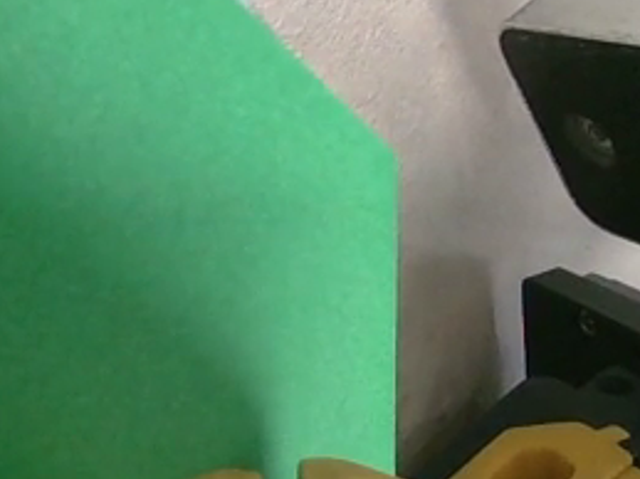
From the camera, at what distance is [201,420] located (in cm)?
9.6

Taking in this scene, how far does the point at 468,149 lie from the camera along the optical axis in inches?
6.73

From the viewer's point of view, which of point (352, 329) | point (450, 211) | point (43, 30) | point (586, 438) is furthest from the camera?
point (450, 211)

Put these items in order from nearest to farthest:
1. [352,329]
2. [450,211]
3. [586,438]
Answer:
[352,329]
[586,438]
[450,211]

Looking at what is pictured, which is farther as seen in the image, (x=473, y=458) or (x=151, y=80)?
(x=473, y=458)

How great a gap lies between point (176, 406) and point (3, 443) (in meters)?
0.018

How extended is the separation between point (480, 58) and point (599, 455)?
7.0 cm

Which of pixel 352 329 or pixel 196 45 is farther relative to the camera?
pixel 352 329

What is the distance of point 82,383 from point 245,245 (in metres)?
0.022

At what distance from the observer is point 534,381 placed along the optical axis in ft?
0.539

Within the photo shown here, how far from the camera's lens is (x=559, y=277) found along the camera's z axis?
0.186 m

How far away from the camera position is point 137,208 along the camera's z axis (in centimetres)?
8.7

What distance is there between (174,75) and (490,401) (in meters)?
0.122

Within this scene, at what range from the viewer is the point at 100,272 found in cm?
8.5

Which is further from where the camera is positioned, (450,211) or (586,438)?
(450,211)

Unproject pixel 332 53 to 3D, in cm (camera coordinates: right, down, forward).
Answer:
(0.2, -2.6, 13.2)

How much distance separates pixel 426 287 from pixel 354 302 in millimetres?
53

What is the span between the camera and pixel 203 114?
9.2 centimetres

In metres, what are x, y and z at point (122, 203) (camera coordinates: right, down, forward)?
(-0.018, -0.003, 0.085)

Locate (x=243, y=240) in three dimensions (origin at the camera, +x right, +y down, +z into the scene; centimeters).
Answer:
(-0.8, 0.0, 9.7)

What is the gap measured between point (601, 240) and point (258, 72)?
0.525ft

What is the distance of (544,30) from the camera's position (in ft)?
0.439

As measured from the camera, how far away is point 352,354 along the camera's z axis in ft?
0.370
